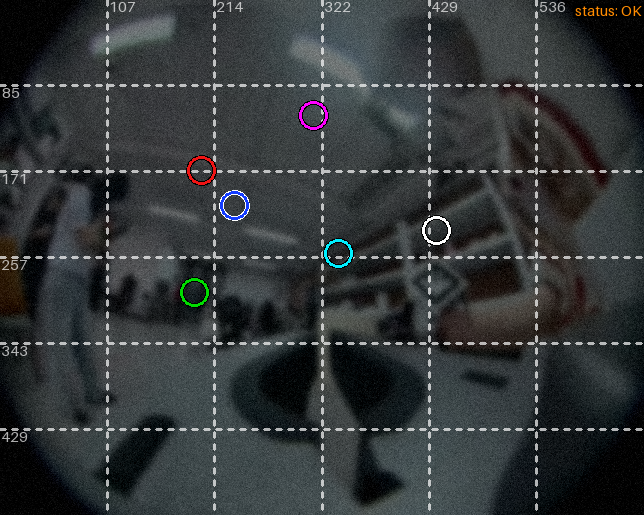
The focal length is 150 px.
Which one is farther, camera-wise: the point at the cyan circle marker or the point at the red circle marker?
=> point at the cyan circle marker
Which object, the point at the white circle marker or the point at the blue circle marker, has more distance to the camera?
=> point at the blue circle marker
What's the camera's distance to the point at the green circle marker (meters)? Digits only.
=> 4.62
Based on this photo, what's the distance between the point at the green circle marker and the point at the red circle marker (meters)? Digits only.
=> 4.73
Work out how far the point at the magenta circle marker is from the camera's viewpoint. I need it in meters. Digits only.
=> 1.35
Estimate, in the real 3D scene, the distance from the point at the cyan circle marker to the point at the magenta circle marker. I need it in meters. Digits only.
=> 3.22
